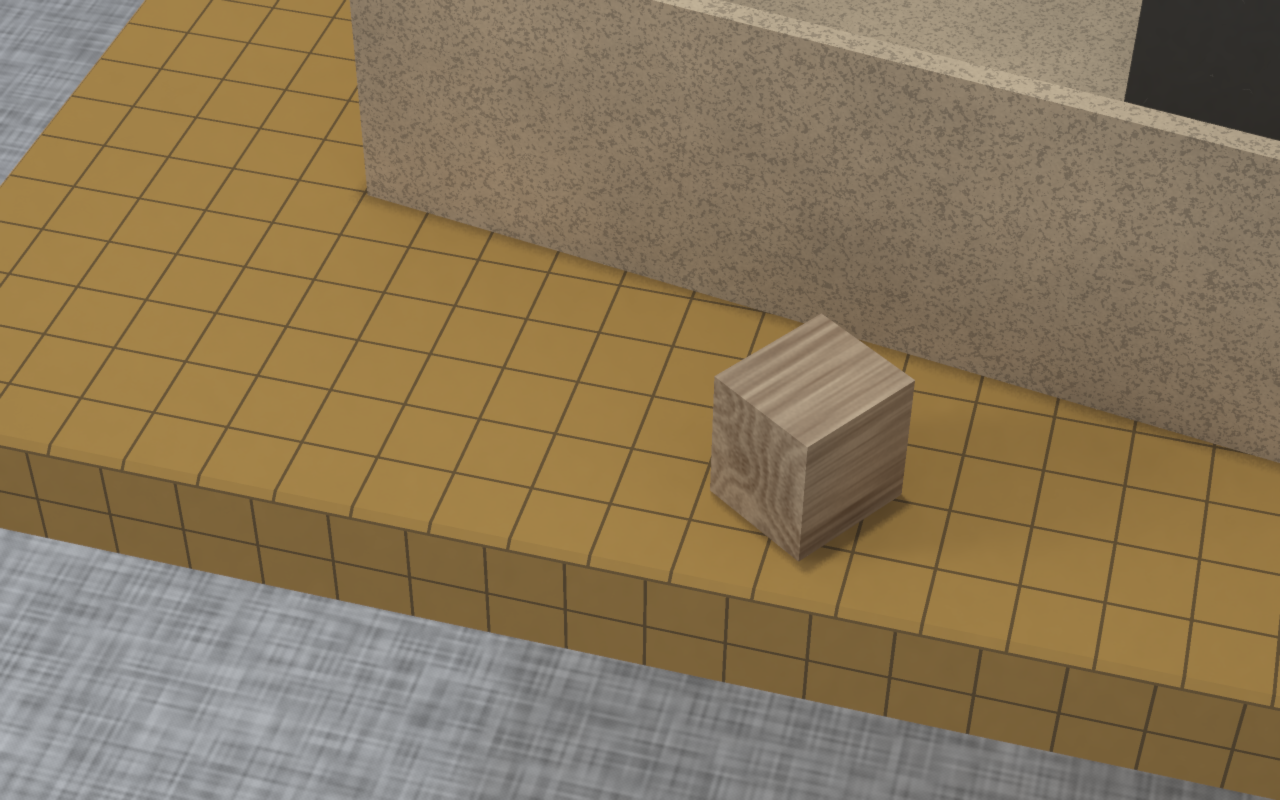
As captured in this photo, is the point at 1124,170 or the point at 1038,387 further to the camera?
the point at 1038,387

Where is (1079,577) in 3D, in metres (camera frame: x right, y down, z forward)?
(0.088, 0.036, 0.464)

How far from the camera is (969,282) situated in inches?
19.40

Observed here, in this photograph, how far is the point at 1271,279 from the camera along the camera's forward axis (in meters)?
0.460

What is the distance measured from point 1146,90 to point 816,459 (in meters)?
0.171

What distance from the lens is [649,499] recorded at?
479 millimetres

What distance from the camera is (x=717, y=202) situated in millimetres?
508

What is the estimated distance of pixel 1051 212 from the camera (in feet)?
1.549

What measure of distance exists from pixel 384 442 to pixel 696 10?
112 mm

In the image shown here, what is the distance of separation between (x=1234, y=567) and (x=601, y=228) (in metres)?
0.160

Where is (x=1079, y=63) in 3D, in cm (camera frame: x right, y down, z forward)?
(11.2, -8.6, 59.1)

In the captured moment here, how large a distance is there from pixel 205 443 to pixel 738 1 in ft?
0.668

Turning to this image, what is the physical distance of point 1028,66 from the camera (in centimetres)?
58.9

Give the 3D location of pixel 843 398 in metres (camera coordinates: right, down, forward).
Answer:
(0.040, 0.000, 0.455)

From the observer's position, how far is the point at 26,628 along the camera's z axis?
5.181 feet

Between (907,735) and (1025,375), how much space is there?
3.420ft

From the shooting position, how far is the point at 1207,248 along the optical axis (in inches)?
18.17

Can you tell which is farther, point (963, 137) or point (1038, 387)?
point (1038, 387)

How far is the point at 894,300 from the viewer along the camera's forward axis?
1.656ft

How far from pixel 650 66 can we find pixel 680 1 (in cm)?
1.8
